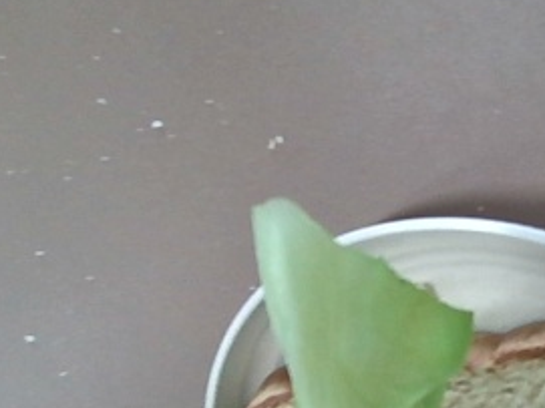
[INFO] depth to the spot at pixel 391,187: 24.1 cm
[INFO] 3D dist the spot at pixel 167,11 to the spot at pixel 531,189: 13.2 cm
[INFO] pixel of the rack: not in the image
